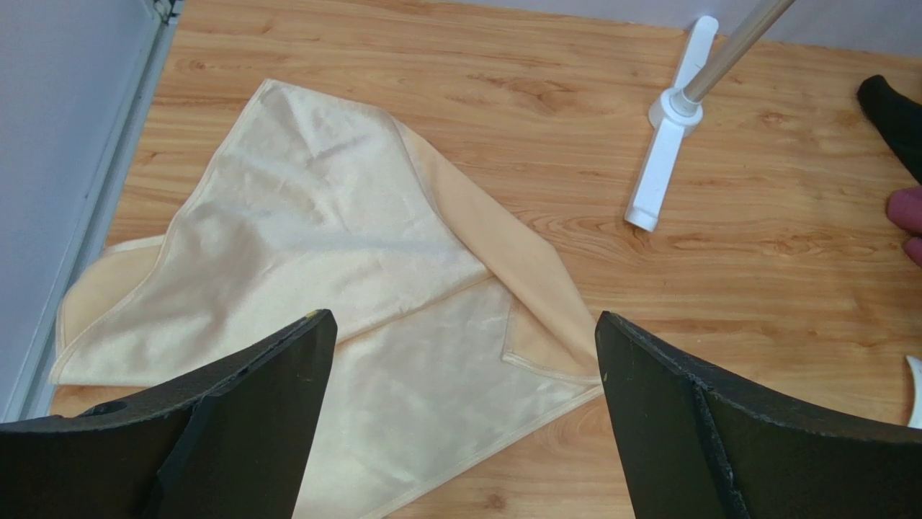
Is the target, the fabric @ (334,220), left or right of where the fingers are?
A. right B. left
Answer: B
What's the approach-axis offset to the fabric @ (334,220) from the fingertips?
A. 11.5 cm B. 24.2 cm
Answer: B
